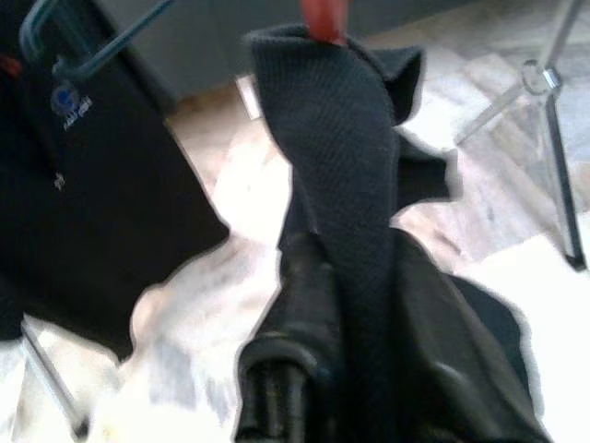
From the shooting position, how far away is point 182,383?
816 millimetres

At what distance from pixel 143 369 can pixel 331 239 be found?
36.61 inches

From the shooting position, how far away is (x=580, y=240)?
0.724m

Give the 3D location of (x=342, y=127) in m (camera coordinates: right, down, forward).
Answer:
(0.010, -0.019, 0.077)

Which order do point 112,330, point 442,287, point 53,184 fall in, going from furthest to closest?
point 112,330
point 53,184
point 442,287

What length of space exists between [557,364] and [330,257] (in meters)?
0.789

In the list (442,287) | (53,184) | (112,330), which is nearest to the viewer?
(442,287)

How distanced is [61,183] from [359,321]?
1.942ft

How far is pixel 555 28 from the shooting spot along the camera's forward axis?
591 mm

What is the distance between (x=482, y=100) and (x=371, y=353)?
4.011 feet

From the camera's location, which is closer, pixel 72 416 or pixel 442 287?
pixel 442 287

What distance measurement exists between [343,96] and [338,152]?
0.041ft

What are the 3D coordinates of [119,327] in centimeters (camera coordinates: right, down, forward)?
(-35.8, 22.3, 75.3)

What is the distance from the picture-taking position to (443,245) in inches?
33.46

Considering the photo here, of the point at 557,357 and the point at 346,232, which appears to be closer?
the point at 346,232

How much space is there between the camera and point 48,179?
523mm

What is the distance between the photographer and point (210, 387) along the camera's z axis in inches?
31.40

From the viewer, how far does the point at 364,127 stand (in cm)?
7.7

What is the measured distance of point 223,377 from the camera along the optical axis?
0.803 meters

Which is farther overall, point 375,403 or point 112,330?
point 112,330

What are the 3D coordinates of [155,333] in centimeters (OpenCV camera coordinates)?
(-34.3, 28.4, 90.7)

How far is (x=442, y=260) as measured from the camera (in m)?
0.826

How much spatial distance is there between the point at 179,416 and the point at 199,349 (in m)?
0.140
